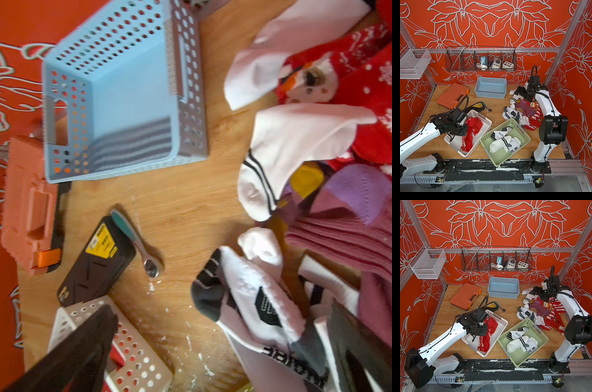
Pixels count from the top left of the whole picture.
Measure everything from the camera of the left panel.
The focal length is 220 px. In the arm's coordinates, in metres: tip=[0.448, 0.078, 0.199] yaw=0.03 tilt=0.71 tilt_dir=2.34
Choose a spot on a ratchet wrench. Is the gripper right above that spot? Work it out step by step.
Ratchet wrench: pixel (136, 241)
Where the gripper would land: (302, 243)
Gap right in the picture ≈ -0.274 m
Gap up in the picture ≈ -0.021 m
Picture right, in the arm's axes = (cos(yaw), sin(yaw)) = (cos(0.03), sin(0.03)) = (1.000, 0.030)
Picture up, in the arm's axes = (-sin(yaw), cos(yaw)) = (-0.030, 1.000)
Move = gap right · picture right + gap up · picture up = -0.274 · (1.000, 0.030) + (-0.021) · (-0.030, 1.000) = (-0.273, -0.029) m
New position = tip + move = (0.448, 0.078) + (-0.273, -0.029) = (0.175, 0.049) m
Length of the move = √((-0.273)² + (-0.029)²) = 0.275 m
Lined up (within 0.02 m)? 0.275 ≥ 0.02, so no
